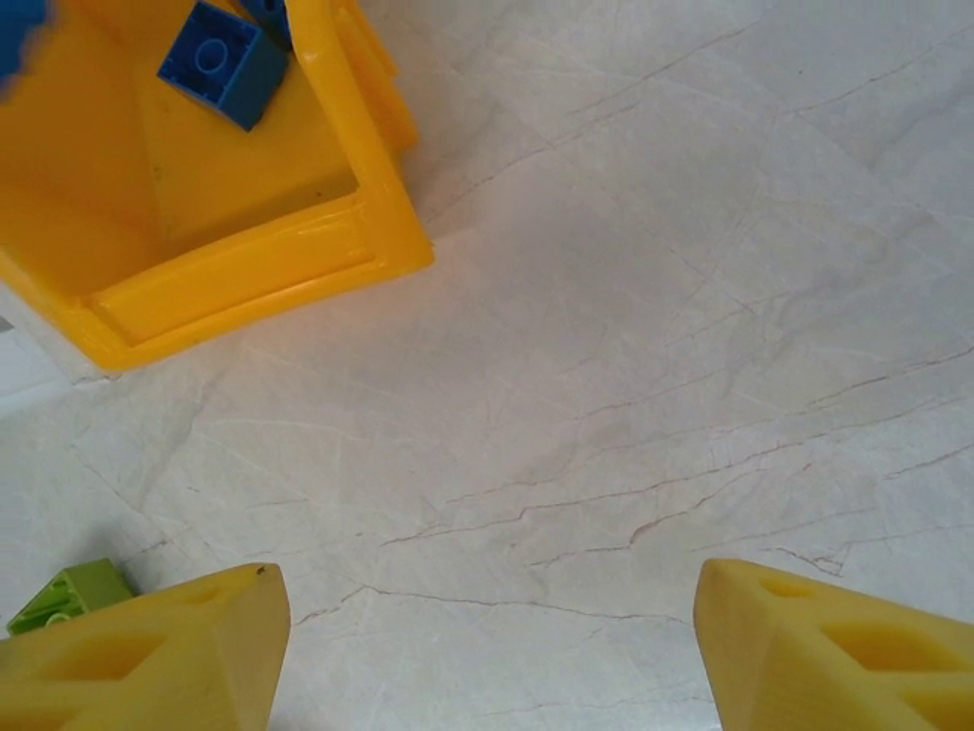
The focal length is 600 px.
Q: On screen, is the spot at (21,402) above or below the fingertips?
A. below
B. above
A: B
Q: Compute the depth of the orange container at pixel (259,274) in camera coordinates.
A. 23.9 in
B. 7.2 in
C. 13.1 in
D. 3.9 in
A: B
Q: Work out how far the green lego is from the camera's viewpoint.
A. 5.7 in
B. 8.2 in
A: B
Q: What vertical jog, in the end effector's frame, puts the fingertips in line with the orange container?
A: Up: 0.7 in
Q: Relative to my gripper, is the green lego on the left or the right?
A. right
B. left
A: B
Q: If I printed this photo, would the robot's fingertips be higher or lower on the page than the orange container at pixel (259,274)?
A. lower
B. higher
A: A
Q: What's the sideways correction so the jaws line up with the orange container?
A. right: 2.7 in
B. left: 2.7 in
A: B
